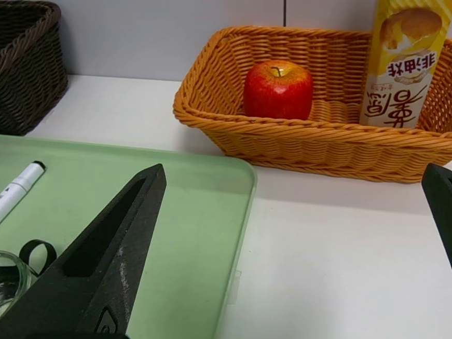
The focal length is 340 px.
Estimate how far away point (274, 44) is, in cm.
42.4
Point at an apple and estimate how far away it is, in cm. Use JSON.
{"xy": [278, 91], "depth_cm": 35.2}
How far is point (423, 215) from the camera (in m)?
0.35
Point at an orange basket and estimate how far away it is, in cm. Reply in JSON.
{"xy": [324, 144], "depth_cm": 32.3}
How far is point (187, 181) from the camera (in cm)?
38.3
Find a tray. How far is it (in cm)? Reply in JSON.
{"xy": [211, 182], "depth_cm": 38.0}
